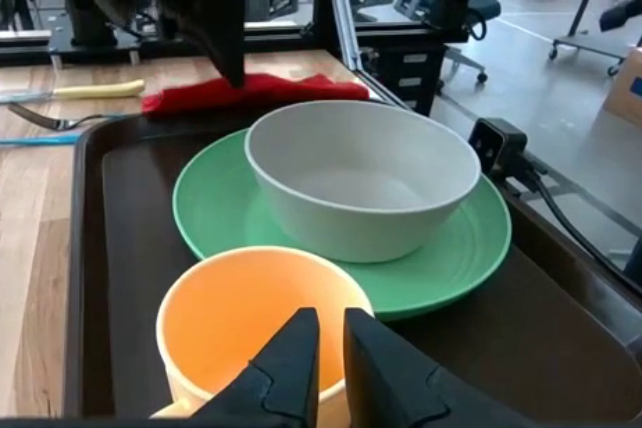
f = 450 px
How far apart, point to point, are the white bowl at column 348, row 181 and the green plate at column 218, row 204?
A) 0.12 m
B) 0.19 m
A
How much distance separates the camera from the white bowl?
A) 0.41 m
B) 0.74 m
A
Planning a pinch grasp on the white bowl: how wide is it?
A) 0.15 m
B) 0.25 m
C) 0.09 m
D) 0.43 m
A
